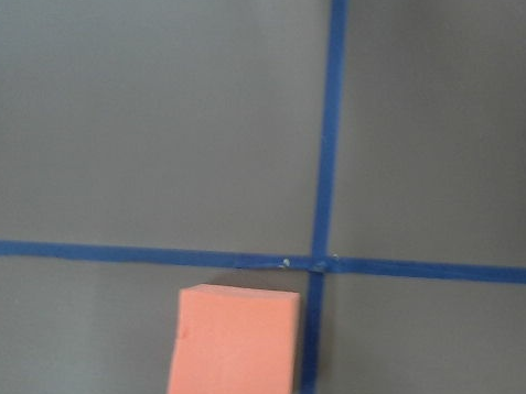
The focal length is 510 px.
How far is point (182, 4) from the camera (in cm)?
31.4
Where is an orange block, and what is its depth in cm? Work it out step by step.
Pixel: (235, 338)
Edge pixels: (174, 348), (293, 359)
Span in pixels = sqrt((293 - 174)**2 + (359 - 348)**2) = 120 px
True span ~ 5.7 cm
Depth = focal length * true span / span in pixels = 510 * 5.7 / 120 = 24.2 cm
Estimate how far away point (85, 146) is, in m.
0.310
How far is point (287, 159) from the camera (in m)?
0.307
